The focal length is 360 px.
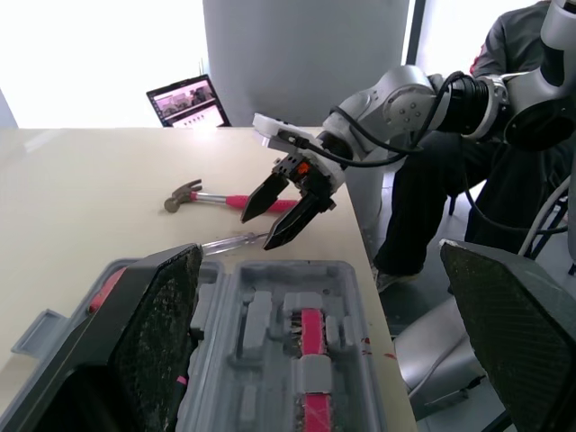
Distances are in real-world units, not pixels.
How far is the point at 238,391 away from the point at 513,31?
1.08 metres

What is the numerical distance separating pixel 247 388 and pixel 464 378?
11.04 inches

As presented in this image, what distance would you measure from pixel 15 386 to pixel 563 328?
1.066ft

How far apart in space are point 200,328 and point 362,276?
0.16 meters

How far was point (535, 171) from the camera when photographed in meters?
0.82

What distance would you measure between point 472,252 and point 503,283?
1.4 cm

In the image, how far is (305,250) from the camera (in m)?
0.39

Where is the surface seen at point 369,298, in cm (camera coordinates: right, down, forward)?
(7.1, 7.3, 32.6)

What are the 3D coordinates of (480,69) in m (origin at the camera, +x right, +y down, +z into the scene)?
(0.494, -0.393, 0.924)

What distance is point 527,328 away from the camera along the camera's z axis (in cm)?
6.7

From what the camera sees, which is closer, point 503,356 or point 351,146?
point 503,356

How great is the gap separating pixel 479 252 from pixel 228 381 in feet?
0.70

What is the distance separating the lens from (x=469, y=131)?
37.2 centimetres

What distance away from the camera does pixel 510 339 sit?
0.236 ft

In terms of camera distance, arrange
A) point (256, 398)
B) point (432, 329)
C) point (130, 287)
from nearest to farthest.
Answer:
1. point (130, 287)
2. point (256, 398)
3. point (432, 329)

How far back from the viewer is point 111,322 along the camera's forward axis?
2.39 inches

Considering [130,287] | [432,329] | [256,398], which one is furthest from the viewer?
[432,329]

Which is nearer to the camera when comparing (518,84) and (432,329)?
(518,84)

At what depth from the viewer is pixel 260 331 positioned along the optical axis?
0.28 metres

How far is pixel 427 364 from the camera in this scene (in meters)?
0.42

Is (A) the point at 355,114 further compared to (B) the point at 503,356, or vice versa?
(A) the point at 355,114

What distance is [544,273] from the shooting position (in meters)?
0.07

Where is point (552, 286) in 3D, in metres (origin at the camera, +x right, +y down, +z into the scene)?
(0.050, 0.013, 0.068)
